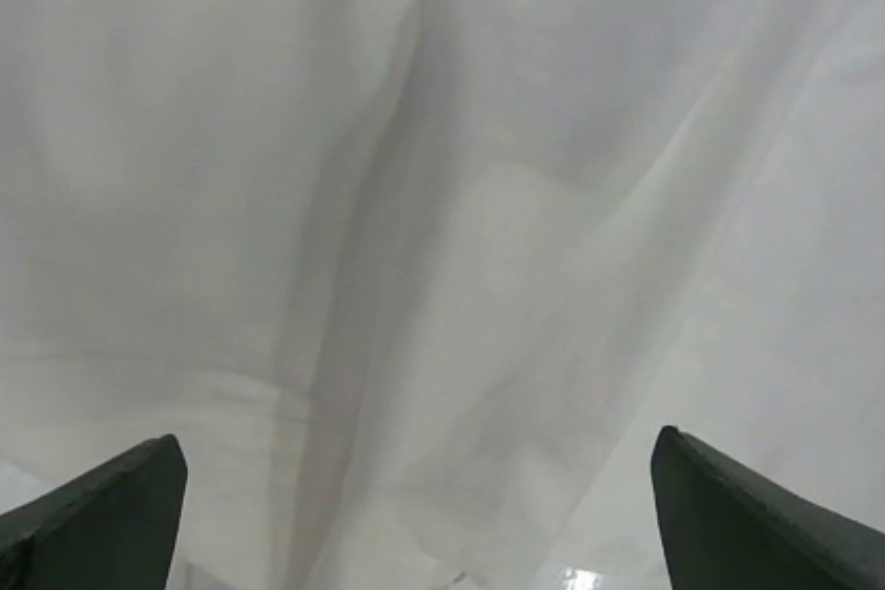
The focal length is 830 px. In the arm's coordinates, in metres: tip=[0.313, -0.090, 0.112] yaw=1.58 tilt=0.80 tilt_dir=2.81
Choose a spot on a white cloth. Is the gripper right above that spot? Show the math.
White cloth: at (403, 178)
Spot straight below the gripper: (305, 374)
Offset right in the image: about 0.030 m
Offset up in the image: about 0.058 m
Image right, in the arm's axes = (cos(yaw), sin(yaw)) = (cos(1.58), sin(1.58)) = (-0.009, 1.000)
Image up, in the arm's axes = (-sin(yaw), cos(yaw)) = (-1.000, -0.009)
Move = offset right * image right + offset up * image up = 0.030 * (-0.009, 1.000) + 0.058 * (-1.000, -0.009) = (-0.058, 0.029) m
Goal = tip + move = (0.313, -0.090) + (-0.058, 0.029) = (0.255, -0.061) m
Length of the move = sqrt((-0.058)^2 + 0.029^2) = 0.065 m
Lined up (within 0.02 m)? 0.065 >= 0.02, so no
